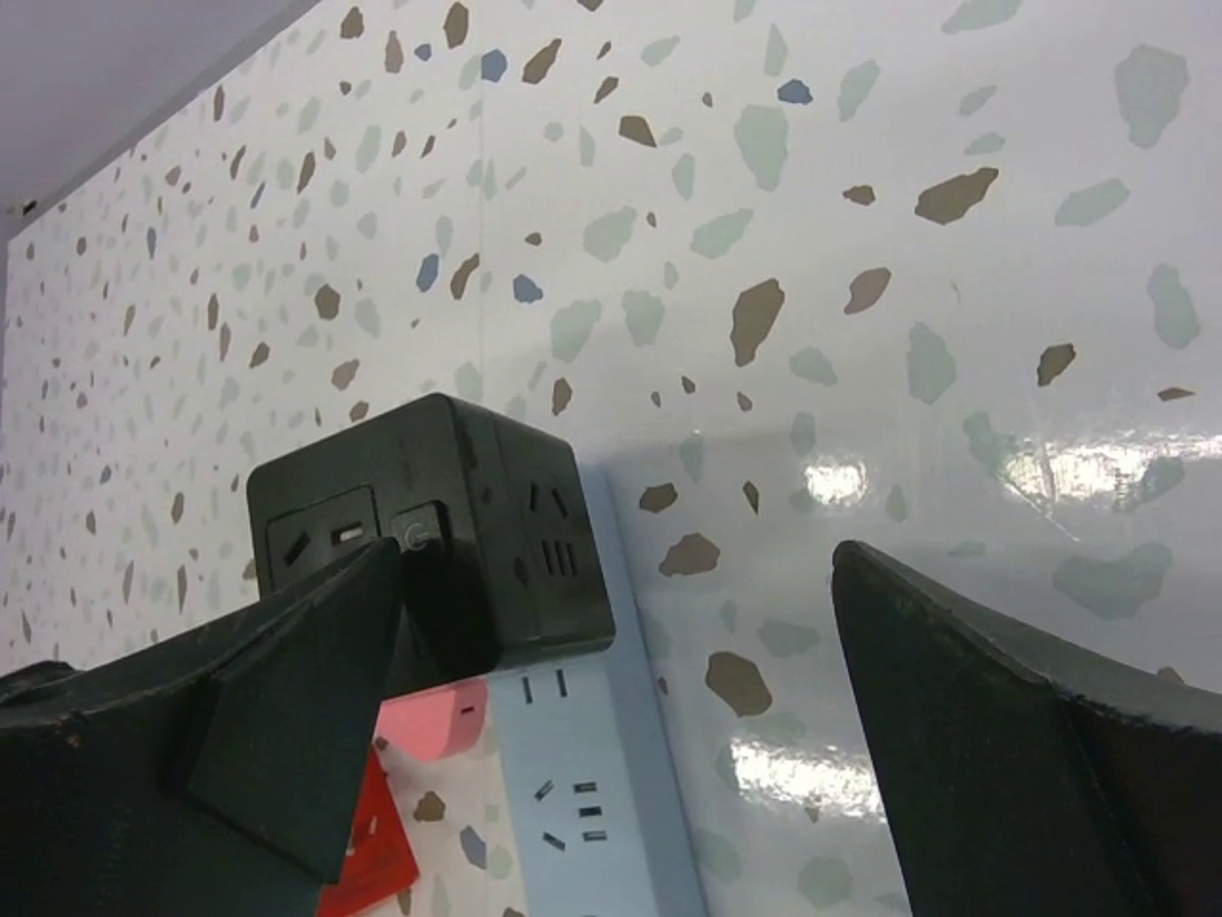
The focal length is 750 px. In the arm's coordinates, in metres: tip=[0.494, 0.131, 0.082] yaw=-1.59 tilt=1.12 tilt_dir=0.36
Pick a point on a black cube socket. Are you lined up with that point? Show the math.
Black cube socket: pixel (478, 495)
Where the gripper would land if it went straight down: (776, 559)
Offset right in the image ≈ -0.024 m
Offset up in the image ≈ 0.013 m
Image right, in the arm's axes = (cos(yaw), sin(yaw)) = (cos(-1.59), sin(-1.59)) = (-0.019, -1.000)
Image up, in the arm's axes = (-sin(yaw), cos(yaw)) = (1.000, -0.019)
Move = offset right × image right + offset up × image up = -0.024 × (-0.019, -1.000) + 0.013 × (1.000, -0.019) = (0.013, 0.024) m
Goal = tip + move = (0.494, 0.131) + (0.013, 0.024) = (0.507, 0.155) m
Distance to move = √(0.013² + 0.024²) = 0.027 m
Lined up (within 0.02 m)? 0.027 ≥ 0.02, so no
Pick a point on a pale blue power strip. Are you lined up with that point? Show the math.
Pale blue power strip: pixel (600, 830)
Where the gripper would land if it went straight down: (776, 559)
Offset right in the image ≈ -0.043 m
Offset up in the image ≈ -0.074 m
Image right, in the arm's axes = (cos(yaw), sin(yaw)) = (cos(-1.59), sin(-1.59)) = (-0.019, -1.000)
Image up, in the arm's axes = (-sin(yaw), cos(yaw)) = (1.000, -0.019)
Move = offset right × image right + offset up × image up = -0.043 × (-0.019, -1.000) + (-0.074) × (1.000, -0.019) = (-0.073, 0.044) m
Goal = tip + move = (0.494, 0.131) + (-0.073, 0.044) = (0.421, 0.175) m
Distance to move = √((-0.073)² + 0.044²) = 0.085 m
Lined up (within 0.02 m)? 0.085 ≥ 0.02, so no
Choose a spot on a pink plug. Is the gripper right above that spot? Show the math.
Pink plug: pixel (434, 725)
Where the gripper would land if it went straight down: (776, 559)
Offset right in the image ≈ -0.125 m
Offset up in the image ≈ -0.058 m
Image right, in the arm's axes = (cos(yaw), sin(yaw)) = (cos(-1.59), sin(-1.59)) = (-0.019, -1.000)
Image up, in the arm's axes = (-sin(yaw), cos(yaw)) = (1.000, -0.019)
Move = offset right × image right + offset up × image up = -0.125 × (-0.019, -1.000) + (-0.058) × (1.000, -0.019) = (-0.056, 0.126) m
Goal = tip + move = (0.494, 0.131) + (-0.056, 0.126) = (0.438, 0.257) m
Distance to move = √((-0.056)² + 0.126²) = 0.138 m
Lined up (within 0.02 m)? 0.138 ≥ 0.02, so no
